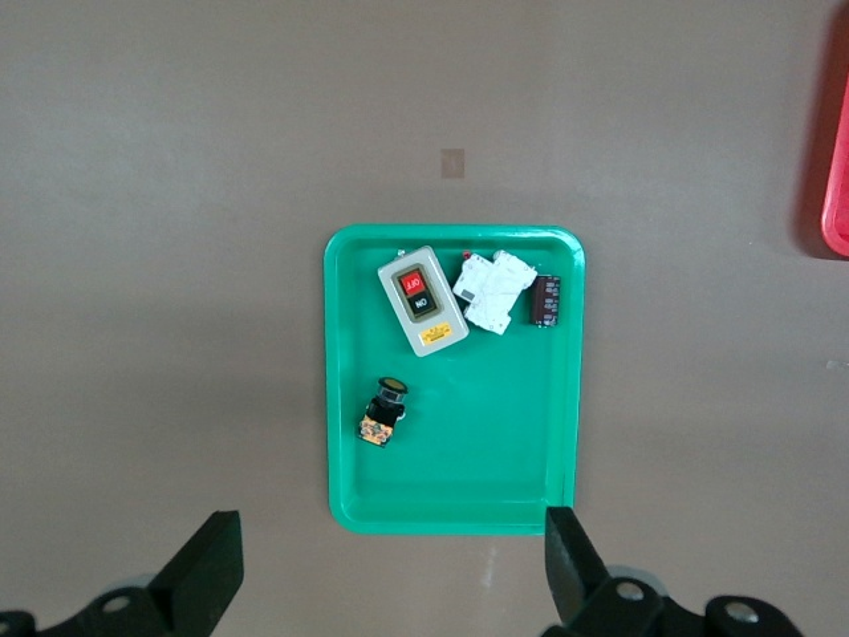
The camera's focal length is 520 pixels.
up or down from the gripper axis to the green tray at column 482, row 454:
Down.
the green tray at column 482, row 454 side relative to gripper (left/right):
Right.
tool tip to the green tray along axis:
400 millimeters.
